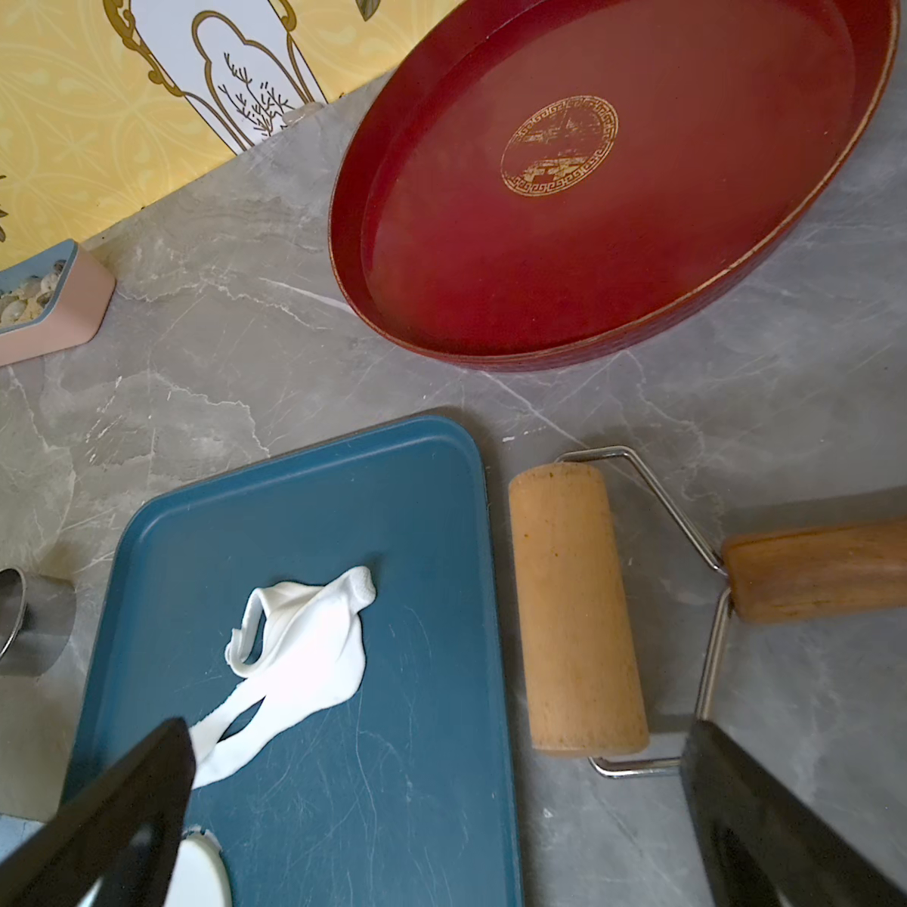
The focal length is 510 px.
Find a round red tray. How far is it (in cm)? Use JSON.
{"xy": [591, 153], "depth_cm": 29.4}
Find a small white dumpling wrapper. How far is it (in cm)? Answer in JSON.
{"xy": [304, 675], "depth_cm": 25.0}
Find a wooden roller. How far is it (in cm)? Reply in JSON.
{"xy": [571, 621], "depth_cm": 17.8}
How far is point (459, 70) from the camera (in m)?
0.377
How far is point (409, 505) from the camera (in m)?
0.266
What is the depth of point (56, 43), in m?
0.457
